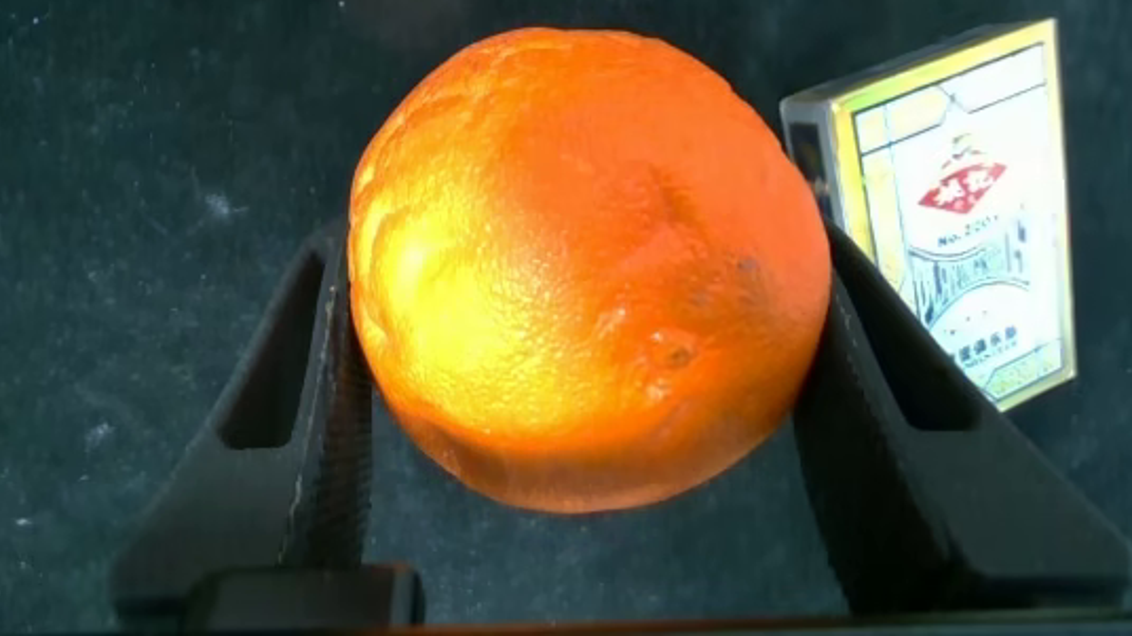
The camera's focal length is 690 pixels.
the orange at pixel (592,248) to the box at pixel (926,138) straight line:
11.7 cm
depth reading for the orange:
7.7 cm
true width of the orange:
6.3 cm
